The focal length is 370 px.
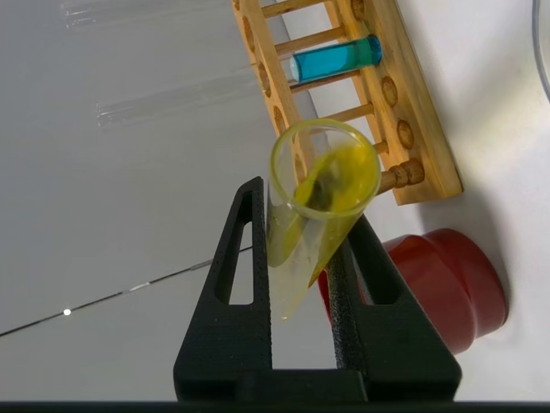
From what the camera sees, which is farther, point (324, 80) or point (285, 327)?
point (285, 327)

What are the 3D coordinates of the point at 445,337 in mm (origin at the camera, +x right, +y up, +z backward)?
(96, -74, -213)

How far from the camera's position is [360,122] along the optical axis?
32.4 cm

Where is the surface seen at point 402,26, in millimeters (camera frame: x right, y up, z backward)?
(76, 107, -221)

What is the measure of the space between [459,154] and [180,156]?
0.986ft

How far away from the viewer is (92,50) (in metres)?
0.42

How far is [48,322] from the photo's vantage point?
1.337 feet

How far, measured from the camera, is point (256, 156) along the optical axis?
1.408 ft

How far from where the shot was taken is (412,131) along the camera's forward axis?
0.746 feet

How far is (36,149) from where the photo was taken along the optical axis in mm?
410

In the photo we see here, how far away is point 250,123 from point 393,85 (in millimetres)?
225

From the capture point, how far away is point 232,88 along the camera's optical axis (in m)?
0.43

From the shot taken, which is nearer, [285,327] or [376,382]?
[376,382]

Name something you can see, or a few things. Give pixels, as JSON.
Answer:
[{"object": "tube", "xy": [322, 189]}]

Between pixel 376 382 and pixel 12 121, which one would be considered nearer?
pixel 376 382

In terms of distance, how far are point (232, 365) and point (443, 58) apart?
0.20 meters

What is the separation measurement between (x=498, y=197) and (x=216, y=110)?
314 mm

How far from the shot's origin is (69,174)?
1.355 feet
